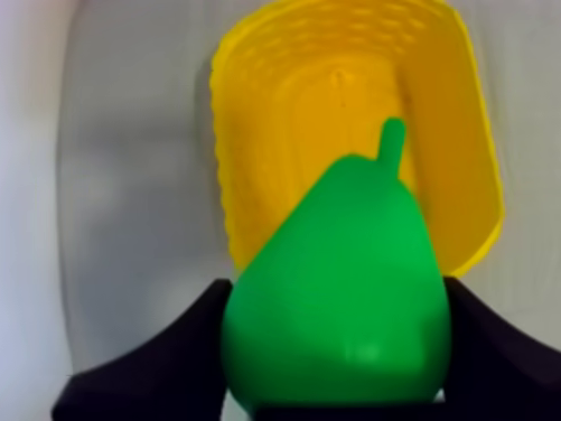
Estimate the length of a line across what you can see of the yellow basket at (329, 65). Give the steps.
Actual size ≈ 19.2 cm
Edges: (216, 137), (489, 137)
Apparent size = 489 − 216 = 273 px
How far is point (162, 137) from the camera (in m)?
0.408
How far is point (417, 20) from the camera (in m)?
0.315
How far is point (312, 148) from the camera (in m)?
0.400
